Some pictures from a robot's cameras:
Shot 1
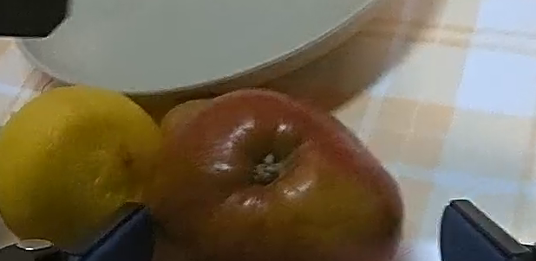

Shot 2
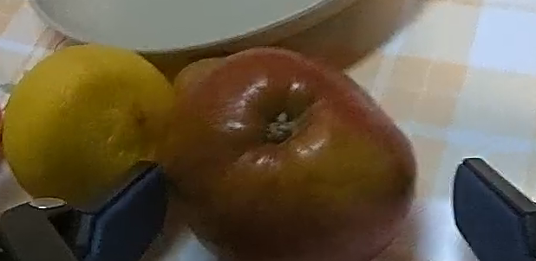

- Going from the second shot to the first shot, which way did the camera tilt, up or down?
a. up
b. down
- a.
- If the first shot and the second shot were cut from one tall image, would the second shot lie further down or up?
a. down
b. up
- a.
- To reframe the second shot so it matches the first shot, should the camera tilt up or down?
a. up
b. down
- a.
